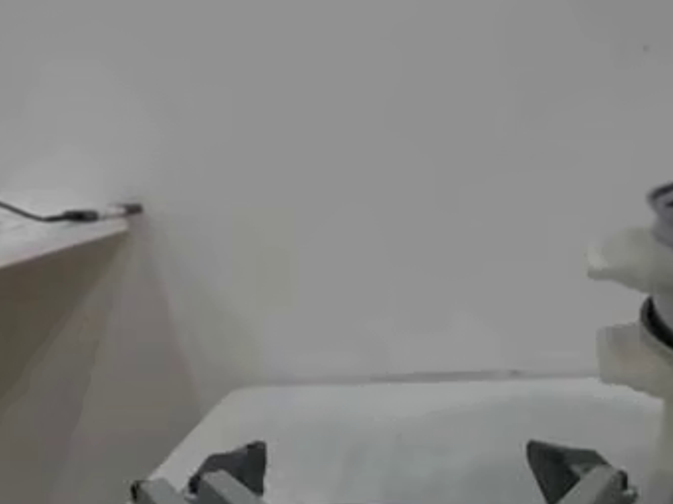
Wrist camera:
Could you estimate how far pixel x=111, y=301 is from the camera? I'd estimate 767 millimetres.
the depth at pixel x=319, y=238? It's 701 millimetres away.
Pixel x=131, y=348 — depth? 772 millimetres.
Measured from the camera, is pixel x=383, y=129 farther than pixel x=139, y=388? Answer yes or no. no
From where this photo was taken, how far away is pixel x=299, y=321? It's 723 millimetres away.
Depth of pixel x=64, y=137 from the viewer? I'd say 745 millimetres.
